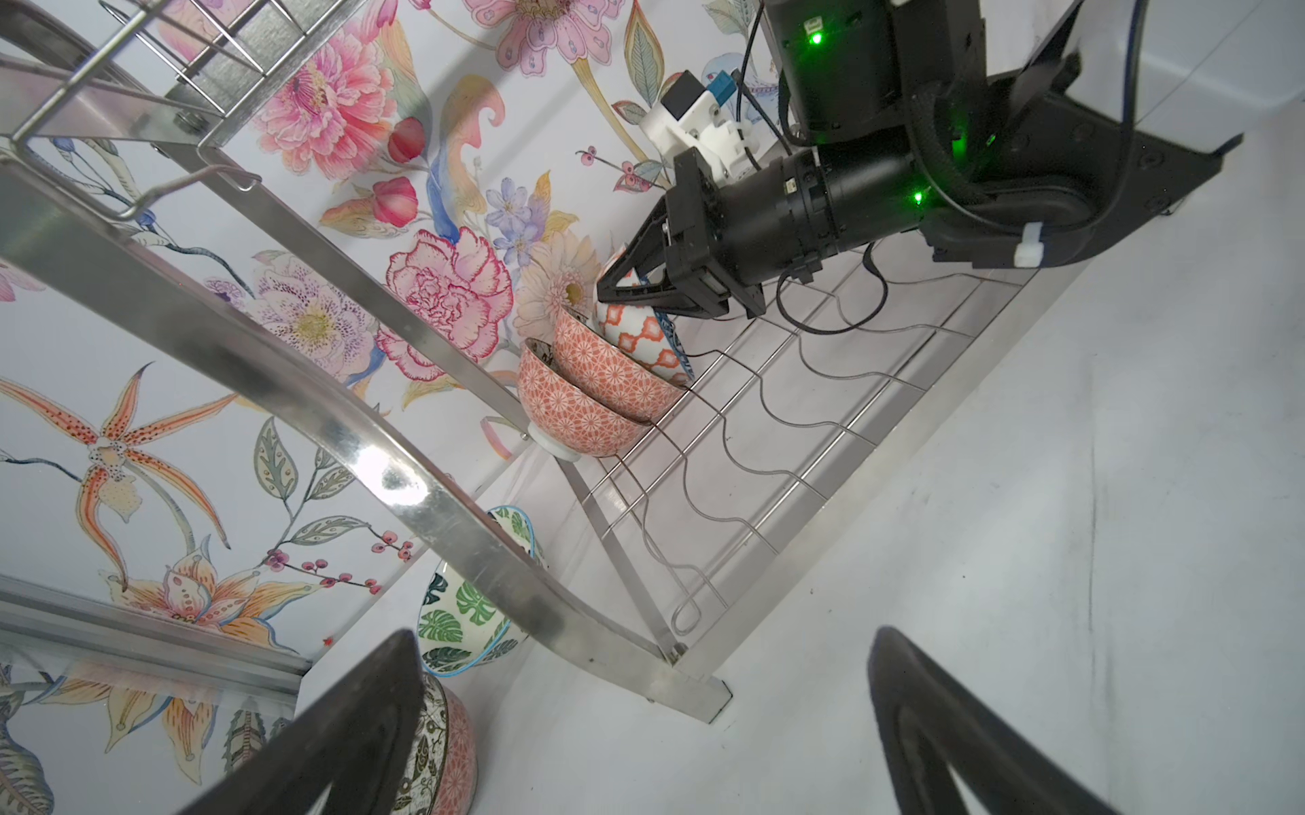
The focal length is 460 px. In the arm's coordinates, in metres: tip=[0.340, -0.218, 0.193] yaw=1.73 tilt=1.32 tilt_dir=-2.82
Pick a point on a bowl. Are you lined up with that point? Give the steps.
Bowl: at (595, 366)
Spot straight below the gripper: (875, 784)
Error right in the image ≈ -0.083 m
Error up in the image ≈ 0.206 m
Image right, in the arm's axes = (cos(yaw), sin(yaw)) = (cos(1.73), sin(1.73)) = (-0.159, 0.987)
Image up, in the arm's axes = (-sin(yaw), cos(yaw)) = (-0.987, -0.159)
Move = error right × image right + error up × image up = -0.083 × (-0.159, 0.987) + 0.206 × (-0.987, -0.159) = (-0.190, -0.115) m
Target = tip + move = (0.340, -0.218) + (-0.190, -0.115) = (0.150, -0.333) m
Length of the move = √((-0.190)² + (-0.115)²) = 0.222 m
Lined up (within 0.02 m)? 0.222 ≥ 0.02, so no
